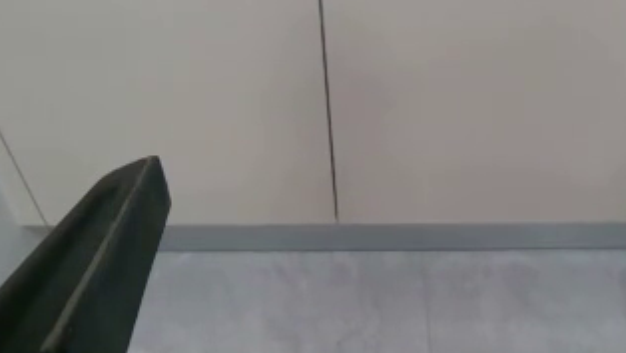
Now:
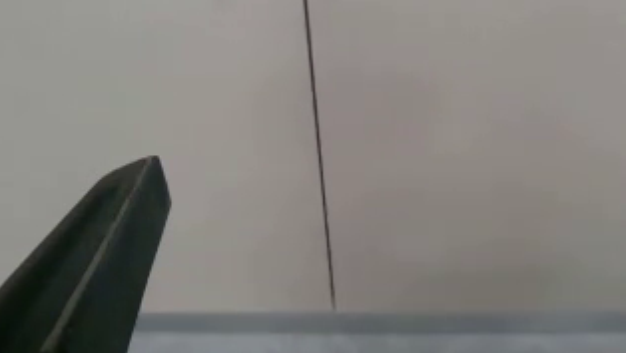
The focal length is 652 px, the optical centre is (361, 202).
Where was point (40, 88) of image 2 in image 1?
[92, 7]
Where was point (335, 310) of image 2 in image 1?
[338, 221]
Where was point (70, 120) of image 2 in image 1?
[115, 36]
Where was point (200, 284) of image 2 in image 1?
[219, 195]
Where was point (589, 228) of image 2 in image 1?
[556, 139]
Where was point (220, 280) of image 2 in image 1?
[237, 191]
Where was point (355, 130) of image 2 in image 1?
[356, 45]
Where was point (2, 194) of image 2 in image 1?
[53, 107]
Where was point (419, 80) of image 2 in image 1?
out of view
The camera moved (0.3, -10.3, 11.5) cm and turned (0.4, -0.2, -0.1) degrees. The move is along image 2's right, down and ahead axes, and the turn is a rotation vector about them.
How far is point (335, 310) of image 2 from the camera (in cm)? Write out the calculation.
Match in image 1: (338, 221)
Lens distortion: small
Without the rotation = (338, 221) rotated by (-0.4, 0.2, 0.1) degrees = (340, 226)
Disparity in y = 226 - 310 = -84 px
Pixels from centre = 226 - 202 = 24 px
Depth = (focal length · move down - pixels from centre · move ahead) / disparity = (652 · (-10.3) - 24 · 11.5) / (-84) = (-6715.6 - 276) / (-84) = -6991.6 / (-84) = 83.2 cm
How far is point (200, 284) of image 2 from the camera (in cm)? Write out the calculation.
Match in image 1: (219, 195)
Lens distortion: small
Without the rotation = (219, 195) rotated by (-0.4, 0.2, 0.1) degrees = (221, 199)
Disparity in y = 199 - 284 = -85 px
Pixels from centre = 199 - 202 = -3 px
Depth = (focal length · move down - pixels from centre · move ahead) / disparity = (652 · (-10.3) - (-3) · 11.5) / (-85) = (-6715.6 - (-34.5)) / (-85) = -6681.1 / (-85) = 78.6 cm
